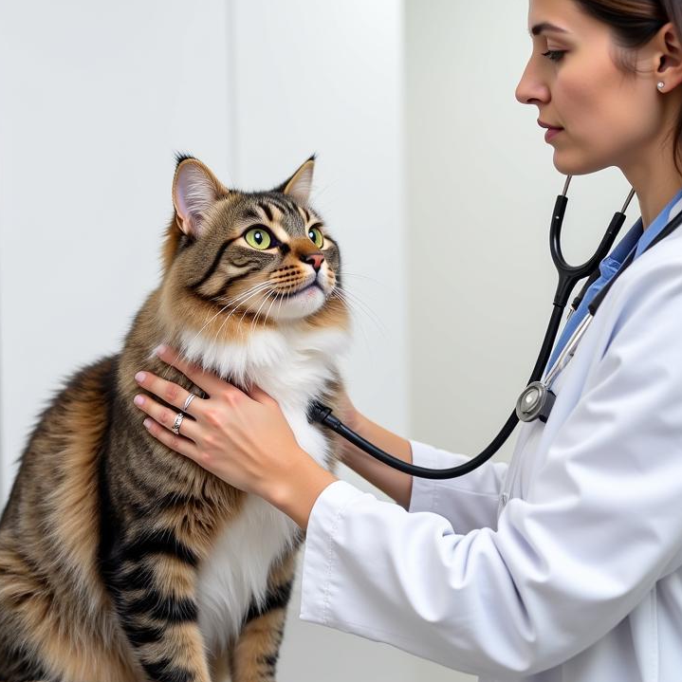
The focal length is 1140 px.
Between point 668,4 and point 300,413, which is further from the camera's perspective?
point 300,413

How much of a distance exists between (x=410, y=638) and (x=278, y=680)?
0.65m

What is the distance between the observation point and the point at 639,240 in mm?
1238

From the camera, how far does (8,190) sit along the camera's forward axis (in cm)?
181

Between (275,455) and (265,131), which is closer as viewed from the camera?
(275,455)

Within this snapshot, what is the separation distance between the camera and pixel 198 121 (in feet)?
6.91

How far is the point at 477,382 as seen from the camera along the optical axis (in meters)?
3.52

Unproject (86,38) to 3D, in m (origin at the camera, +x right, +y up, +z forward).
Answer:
(-0.42, 0.50, 1.92)

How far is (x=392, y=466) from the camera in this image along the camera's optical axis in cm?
140

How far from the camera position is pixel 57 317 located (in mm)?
1889

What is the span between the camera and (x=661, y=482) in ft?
3.20

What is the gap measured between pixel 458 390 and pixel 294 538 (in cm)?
219

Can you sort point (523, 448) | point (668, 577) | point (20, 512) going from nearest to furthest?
point (668, 577) < point (523, 448) < point (20, 512)

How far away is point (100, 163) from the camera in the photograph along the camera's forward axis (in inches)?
76.7

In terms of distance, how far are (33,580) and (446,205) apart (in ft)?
7.62

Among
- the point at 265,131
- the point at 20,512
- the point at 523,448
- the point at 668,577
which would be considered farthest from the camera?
the point at 265,131

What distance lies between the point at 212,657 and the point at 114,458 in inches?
12.2

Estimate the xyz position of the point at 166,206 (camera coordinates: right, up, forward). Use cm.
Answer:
(-31, 24, 204)

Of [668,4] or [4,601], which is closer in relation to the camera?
[668,4]

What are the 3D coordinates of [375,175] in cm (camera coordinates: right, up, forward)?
(7, 35, 246)

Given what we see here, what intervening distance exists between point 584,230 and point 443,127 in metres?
0.59

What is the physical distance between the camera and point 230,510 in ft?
4.39

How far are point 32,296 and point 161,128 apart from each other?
401 mm
